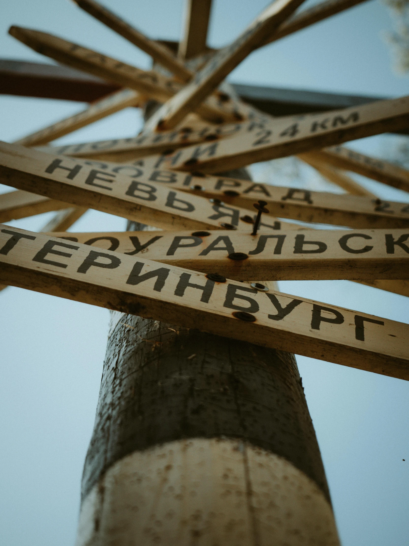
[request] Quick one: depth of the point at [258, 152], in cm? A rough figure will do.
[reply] 96
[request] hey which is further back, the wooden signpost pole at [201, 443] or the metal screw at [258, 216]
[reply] metal screw
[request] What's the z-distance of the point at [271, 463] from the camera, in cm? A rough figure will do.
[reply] 51
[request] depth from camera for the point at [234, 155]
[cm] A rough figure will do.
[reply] 96
